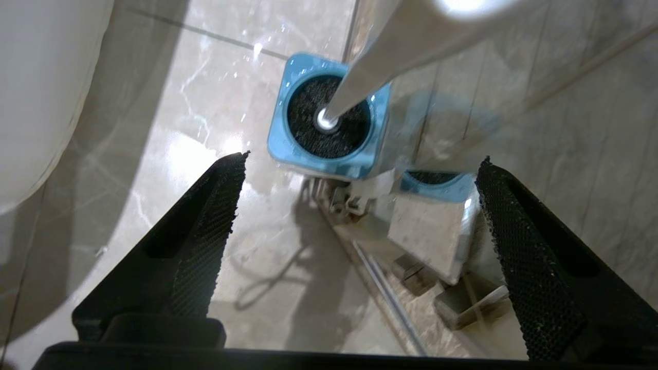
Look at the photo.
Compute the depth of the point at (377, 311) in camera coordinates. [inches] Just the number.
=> 20.5
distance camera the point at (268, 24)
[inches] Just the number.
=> 18.3
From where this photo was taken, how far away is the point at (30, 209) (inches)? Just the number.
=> 16.9
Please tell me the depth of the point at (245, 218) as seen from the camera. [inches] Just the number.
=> 18.8
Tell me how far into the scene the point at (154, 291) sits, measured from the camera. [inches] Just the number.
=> 2.7
